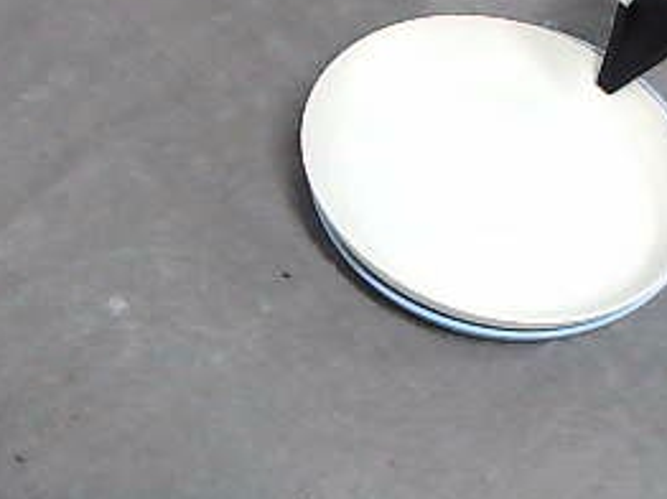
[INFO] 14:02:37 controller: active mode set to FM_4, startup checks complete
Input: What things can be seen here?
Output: Stacked plates, a grey surface, a black gripper tip
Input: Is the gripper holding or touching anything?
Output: The gripper's dark tip is over the edge of the top plate, but it isn't clear whether it is touching or gripping it.
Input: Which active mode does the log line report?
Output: FM_4
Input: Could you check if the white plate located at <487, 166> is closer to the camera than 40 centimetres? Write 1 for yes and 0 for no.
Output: 0
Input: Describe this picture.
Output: A white plate sits on top of a blue one on a grey, slightly marked surface, with a dark gripper tip reaching in at the upper right.
